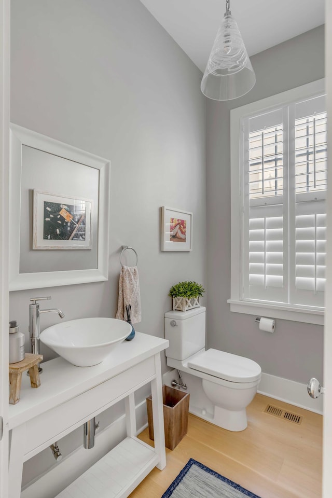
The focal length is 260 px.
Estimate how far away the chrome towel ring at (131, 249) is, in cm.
170.4
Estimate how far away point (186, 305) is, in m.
2.109
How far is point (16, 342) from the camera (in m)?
0.927
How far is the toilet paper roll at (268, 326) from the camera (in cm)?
221.9
